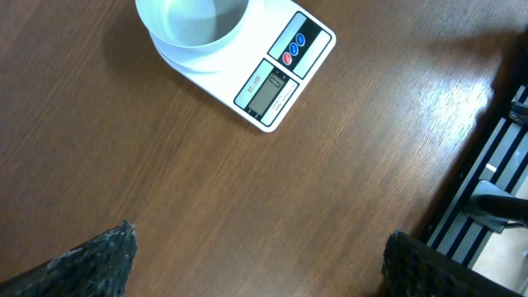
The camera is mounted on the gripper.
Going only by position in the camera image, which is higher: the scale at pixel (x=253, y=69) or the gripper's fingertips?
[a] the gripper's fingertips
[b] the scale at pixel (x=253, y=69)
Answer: b
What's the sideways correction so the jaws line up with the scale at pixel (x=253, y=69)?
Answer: Left 1.4 centimeters
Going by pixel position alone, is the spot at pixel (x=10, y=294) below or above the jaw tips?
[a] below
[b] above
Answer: a
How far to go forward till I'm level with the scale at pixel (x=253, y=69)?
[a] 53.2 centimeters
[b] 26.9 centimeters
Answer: b
